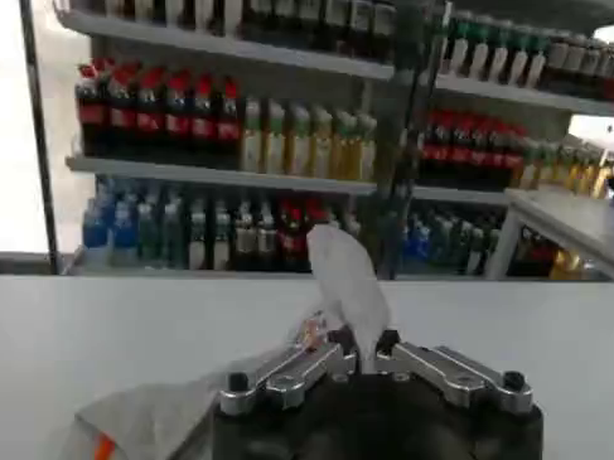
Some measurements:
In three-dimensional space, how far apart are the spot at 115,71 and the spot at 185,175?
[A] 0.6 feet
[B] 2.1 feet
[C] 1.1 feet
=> C
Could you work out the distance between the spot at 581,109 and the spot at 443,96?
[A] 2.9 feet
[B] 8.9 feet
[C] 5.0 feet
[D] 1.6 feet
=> D
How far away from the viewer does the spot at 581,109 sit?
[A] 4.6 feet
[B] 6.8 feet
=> A
